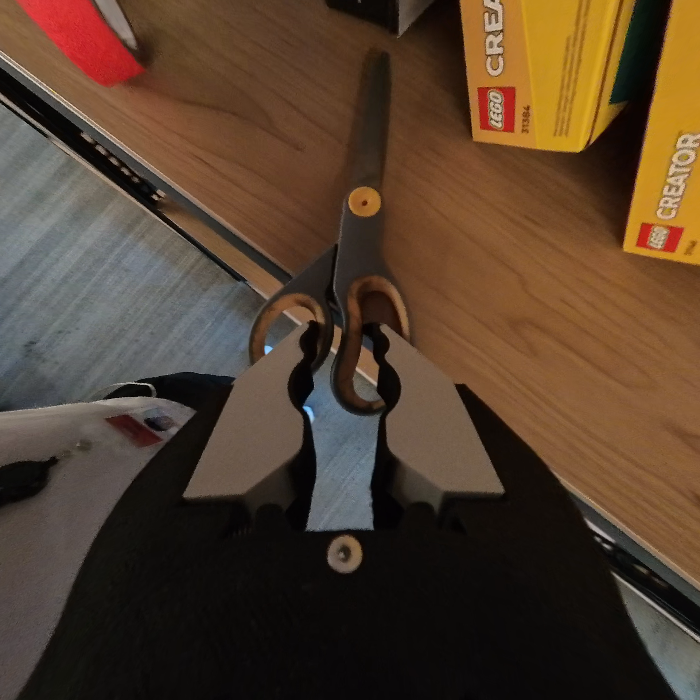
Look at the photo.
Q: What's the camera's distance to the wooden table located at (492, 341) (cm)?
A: Approx. 15.3cm.
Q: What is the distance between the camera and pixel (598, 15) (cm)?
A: Approx. 9.9cm.
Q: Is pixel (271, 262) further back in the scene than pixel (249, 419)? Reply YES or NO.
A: YES.
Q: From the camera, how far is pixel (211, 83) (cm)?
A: Approx. 18.1cm.
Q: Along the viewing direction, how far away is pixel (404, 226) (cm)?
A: Approx. 16.3cm.
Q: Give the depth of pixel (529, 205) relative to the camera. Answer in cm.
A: Approx. 16.1cm.
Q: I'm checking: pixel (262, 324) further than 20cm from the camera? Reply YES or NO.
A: NO.
